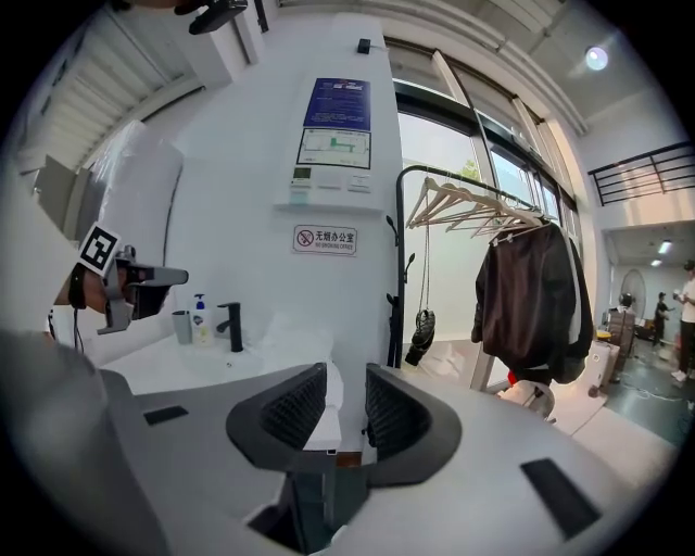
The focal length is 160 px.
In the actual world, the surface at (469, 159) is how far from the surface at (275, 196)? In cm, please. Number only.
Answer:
165.7
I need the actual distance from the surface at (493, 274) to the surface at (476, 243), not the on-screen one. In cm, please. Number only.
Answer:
22.1
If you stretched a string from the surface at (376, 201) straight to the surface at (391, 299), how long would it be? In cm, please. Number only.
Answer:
37.7
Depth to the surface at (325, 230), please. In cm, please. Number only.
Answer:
62.8
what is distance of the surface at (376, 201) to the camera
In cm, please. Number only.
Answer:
59.3
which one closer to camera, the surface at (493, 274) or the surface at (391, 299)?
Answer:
surface at (391, 299)
